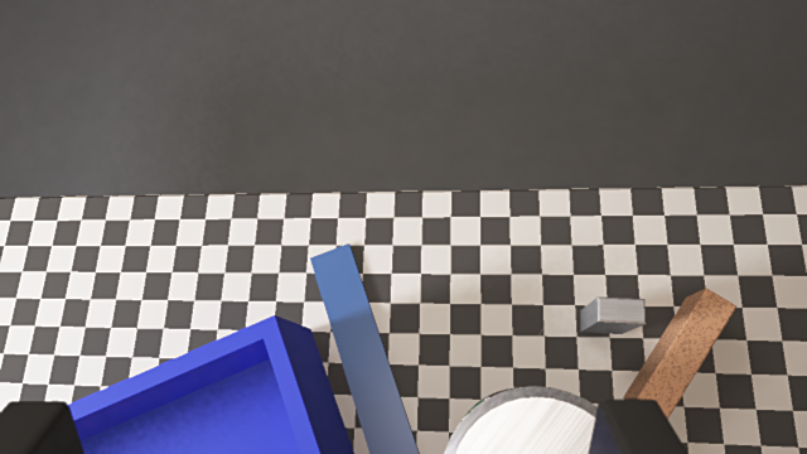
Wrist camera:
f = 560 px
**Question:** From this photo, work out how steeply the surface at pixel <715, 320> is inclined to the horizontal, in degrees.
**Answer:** 0

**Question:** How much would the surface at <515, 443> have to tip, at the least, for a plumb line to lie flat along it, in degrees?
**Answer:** 90

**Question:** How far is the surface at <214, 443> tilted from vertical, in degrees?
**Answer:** 90

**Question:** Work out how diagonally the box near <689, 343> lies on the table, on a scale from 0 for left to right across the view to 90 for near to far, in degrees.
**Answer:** 53

